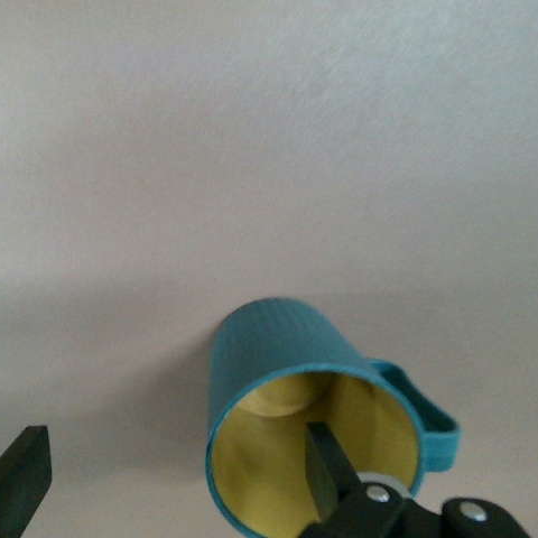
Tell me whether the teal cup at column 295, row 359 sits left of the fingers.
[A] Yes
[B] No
B
